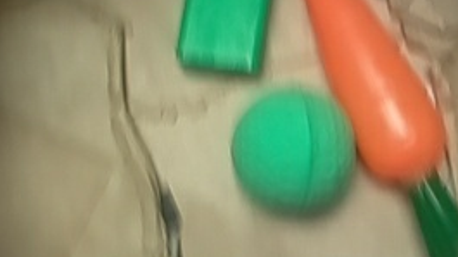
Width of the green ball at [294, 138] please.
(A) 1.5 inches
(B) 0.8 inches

A

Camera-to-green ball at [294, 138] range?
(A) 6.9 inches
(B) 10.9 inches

A

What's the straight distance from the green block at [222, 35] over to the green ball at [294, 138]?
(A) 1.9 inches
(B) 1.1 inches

A

